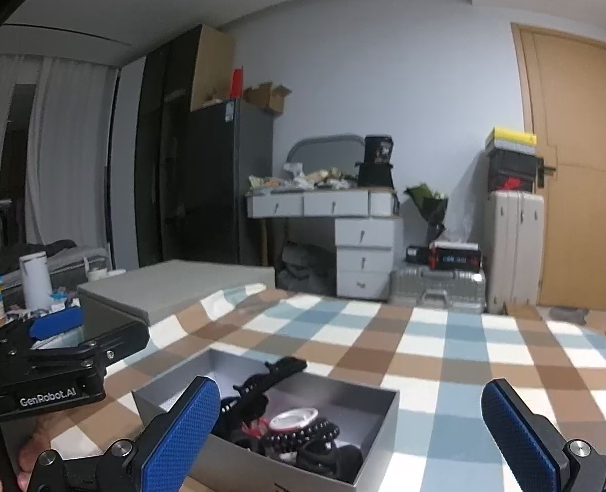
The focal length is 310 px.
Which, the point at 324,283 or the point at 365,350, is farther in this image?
the point at 324,283

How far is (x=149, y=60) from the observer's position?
246.5cm

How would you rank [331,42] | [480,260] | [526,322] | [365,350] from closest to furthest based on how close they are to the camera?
[365,350] < [526,322] < [480,260] < [331,42]

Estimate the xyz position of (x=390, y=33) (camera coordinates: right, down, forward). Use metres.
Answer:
(0.576, -1.665, 1.943)

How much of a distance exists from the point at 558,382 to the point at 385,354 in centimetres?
22.9

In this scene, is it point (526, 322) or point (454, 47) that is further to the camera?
point (454, 47)

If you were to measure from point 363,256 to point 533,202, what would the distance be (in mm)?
987

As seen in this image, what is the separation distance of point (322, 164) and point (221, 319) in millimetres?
1836

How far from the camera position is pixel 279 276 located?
2.097 metres

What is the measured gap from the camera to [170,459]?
65mm

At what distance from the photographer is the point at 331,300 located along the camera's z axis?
2.070 feet

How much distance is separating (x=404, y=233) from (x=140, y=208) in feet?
7.523

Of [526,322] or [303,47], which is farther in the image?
[303,47]

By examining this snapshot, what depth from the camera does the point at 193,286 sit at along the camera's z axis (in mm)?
607

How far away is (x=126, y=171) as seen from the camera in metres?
2.658

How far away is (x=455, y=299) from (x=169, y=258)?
7.251 feet

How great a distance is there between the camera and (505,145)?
1382 millimetres

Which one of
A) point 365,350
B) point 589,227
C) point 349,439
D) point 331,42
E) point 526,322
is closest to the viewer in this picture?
point 349,439

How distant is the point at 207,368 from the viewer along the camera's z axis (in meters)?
0.272

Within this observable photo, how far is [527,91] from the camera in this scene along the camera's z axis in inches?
61.74

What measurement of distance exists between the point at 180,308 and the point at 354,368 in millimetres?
316

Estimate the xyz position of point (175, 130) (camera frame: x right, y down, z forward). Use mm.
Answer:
(-1087, -984, 2365)

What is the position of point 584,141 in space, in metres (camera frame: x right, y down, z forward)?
(1.854, -0.824, 1.415)
